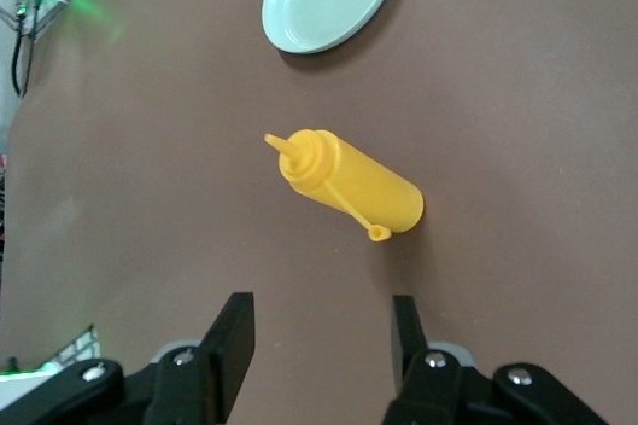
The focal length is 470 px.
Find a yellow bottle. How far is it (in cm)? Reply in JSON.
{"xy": [323, 168], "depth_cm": 31.6}
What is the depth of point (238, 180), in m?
0.567
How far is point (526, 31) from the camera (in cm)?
41.9
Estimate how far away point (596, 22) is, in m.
0.386
